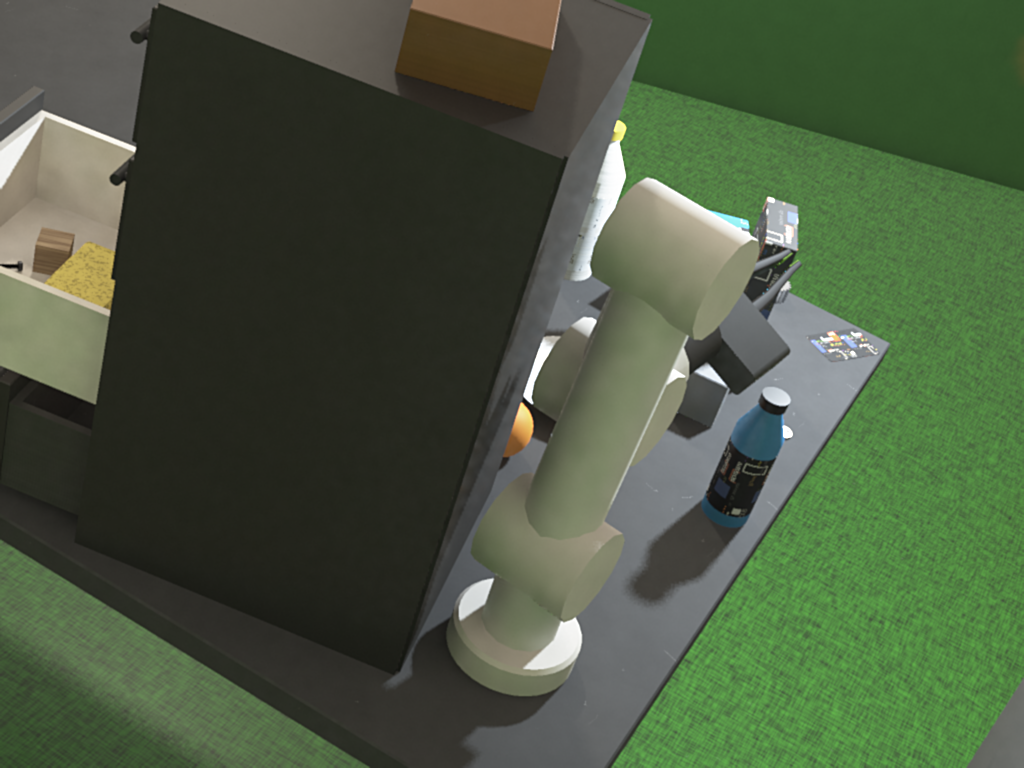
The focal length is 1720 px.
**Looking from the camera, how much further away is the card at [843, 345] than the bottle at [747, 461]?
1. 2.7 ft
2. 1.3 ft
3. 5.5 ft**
2

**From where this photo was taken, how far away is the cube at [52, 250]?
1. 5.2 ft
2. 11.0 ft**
1

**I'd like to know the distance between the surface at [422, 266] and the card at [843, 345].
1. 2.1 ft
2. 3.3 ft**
2

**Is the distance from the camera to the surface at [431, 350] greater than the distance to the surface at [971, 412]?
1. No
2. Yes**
1

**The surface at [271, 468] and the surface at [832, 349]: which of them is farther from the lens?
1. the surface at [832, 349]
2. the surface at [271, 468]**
1

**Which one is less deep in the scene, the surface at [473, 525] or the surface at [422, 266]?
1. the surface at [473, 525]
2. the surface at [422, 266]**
2

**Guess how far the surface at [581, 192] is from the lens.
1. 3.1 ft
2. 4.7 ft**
2

